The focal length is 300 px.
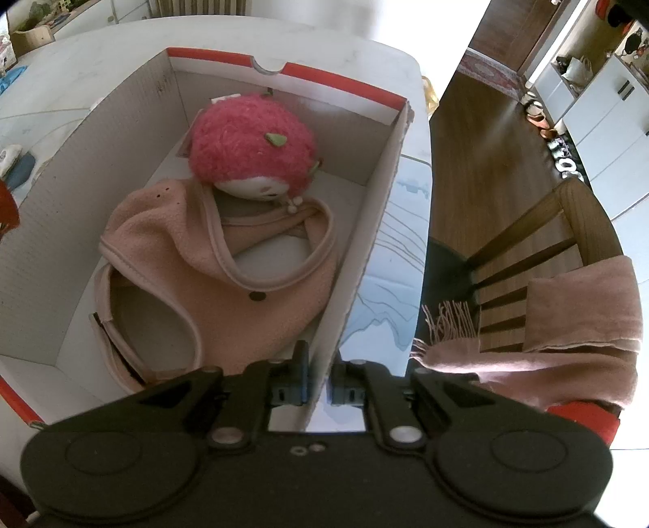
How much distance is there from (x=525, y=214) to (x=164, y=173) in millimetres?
575

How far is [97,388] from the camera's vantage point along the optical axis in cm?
17.4

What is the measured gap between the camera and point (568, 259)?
124.2 cm

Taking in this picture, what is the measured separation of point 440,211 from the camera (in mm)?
1169

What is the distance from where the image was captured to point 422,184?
0.28 meters

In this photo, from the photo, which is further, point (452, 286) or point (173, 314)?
point (452, 286)

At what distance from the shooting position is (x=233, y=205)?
8.69 inches

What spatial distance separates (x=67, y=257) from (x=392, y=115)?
25.9cm

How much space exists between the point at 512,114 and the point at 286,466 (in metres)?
2.43

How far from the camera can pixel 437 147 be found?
1326mm

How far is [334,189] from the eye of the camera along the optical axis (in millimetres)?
257

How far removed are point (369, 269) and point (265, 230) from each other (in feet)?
0.29

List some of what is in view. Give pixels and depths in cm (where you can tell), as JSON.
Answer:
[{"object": "peach fleece garment", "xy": [195, 276]}, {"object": "wooden slat-back chair", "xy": [540, 244]}, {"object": "pink fringed scarf", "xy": [568, 317], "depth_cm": 32.7}, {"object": "box", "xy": [365, 228]}, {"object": "round fuzzy pink plush toy", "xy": [254, 146], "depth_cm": 16.6}]

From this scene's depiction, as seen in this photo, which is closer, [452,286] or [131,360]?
[131,360]

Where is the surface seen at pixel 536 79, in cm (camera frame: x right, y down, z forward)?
(191.3, -174.9, 172.1)

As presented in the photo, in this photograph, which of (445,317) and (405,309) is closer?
(405,309)

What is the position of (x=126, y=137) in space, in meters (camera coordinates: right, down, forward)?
(-0.153, -0.110, 0.184)

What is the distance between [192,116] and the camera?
9.51 inches
